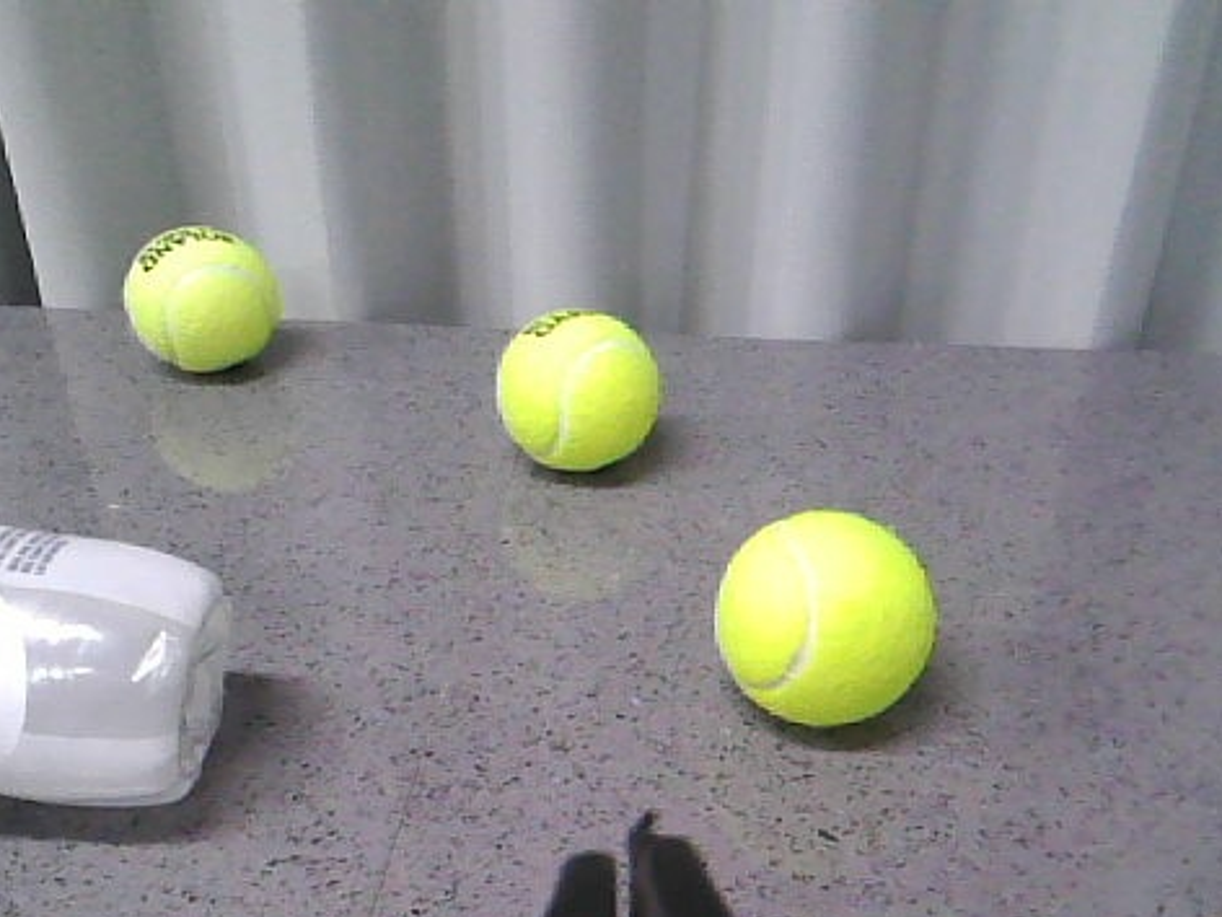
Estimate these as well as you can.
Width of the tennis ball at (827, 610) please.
6.4 cm

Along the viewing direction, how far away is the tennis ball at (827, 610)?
36.7 cm

